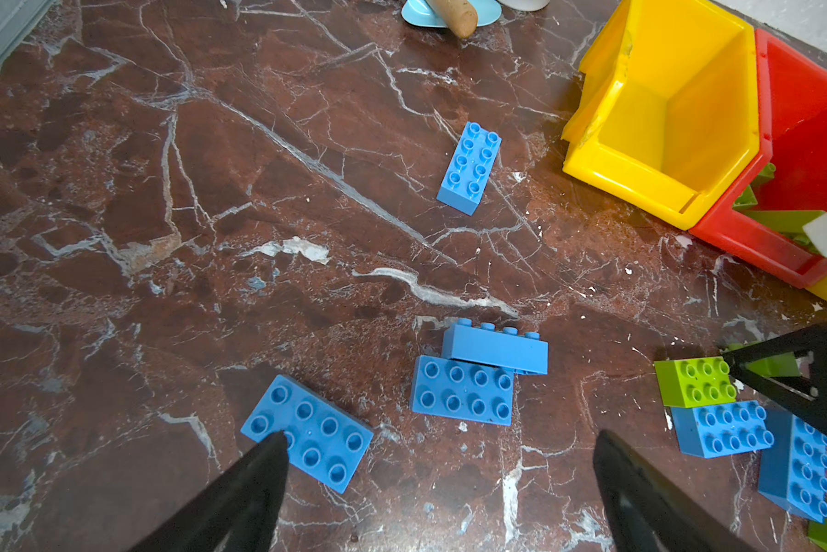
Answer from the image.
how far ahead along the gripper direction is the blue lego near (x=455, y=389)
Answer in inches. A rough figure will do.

Roughly 3 in

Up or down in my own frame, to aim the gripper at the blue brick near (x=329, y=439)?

Down

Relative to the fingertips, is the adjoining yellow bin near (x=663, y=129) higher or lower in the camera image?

Higher

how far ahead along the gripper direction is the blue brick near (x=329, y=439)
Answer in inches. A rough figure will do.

Roughly 2 in

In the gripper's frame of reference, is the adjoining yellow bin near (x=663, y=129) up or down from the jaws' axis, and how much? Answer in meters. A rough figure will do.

Up 0.07 m

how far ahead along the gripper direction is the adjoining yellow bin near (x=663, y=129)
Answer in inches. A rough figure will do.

Roughly 11 in

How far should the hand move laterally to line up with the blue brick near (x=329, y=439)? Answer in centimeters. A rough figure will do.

Left 6 cm

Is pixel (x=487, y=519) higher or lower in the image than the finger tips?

Lower

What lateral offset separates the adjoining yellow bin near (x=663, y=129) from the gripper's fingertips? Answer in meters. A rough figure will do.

Right 0.24 m

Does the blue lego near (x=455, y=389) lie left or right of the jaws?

Right

